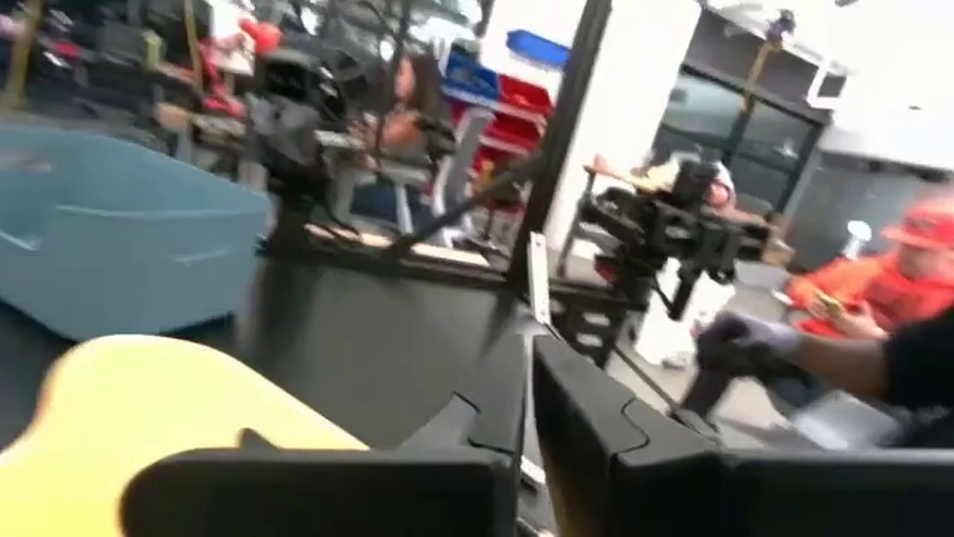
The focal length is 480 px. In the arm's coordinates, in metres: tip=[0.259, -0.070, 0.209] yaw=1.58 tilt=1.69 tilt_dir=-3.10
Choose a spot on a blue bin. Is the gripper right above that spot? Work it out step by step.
Blue bin: pixel (130, 230)
Where the gripper would land: below the image
Gap right in the image ≈ -0.278 m
Gap up in the image ≈ 0.270 m
Image right, in the arm's axes = (cos(yaw), sin(yaw)) = (cos(1.58), sin(1.58)) = (-0.009, 1.000)
Image up, in the arm's axes = (-sin(yaw), cos(yaw)) = (-1.000, -0.009)
Move = gap right × image right + gap up × image up = -0.278 × (-0.009, 1.000) + 0.270 × (-1.000, -0.009) = (-0.267, -0.280) m
New position = tip + move = (0.259, -0.070) + (-0.267, -0.280) = (-0.008, -0.350) m
Length of the move = √((-0.267)² + (-0.280)²) = 0.387 m
Lined up (within 0.02 m)? 0.387 ≥ 0.02, so no
